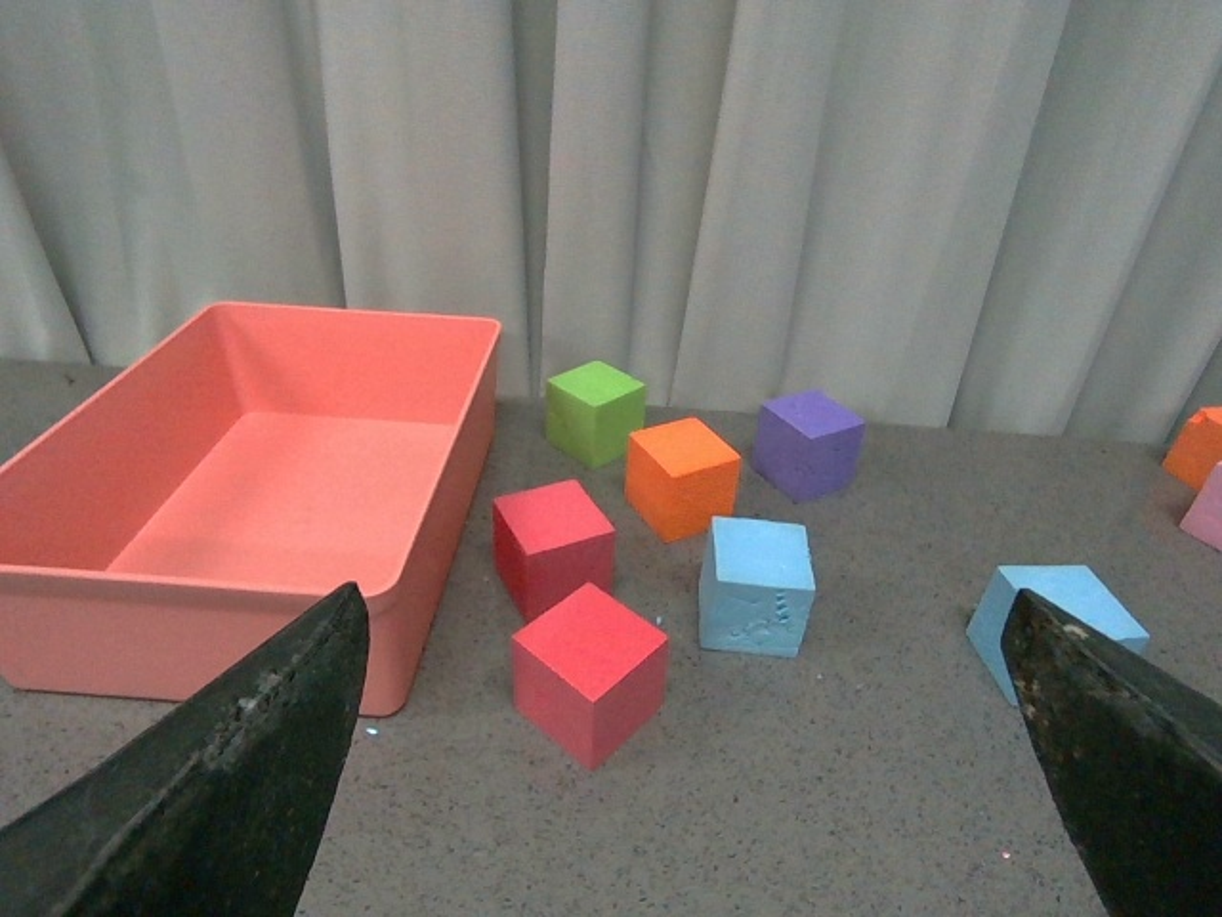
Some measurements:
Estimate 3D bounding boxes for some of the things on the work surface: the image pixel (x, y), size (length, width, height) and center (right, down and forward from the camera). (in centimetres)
- pink cube: [589, 671]; [6.1, 6.0, 5.8]; [-1.1, 12.0, 40.5] cm

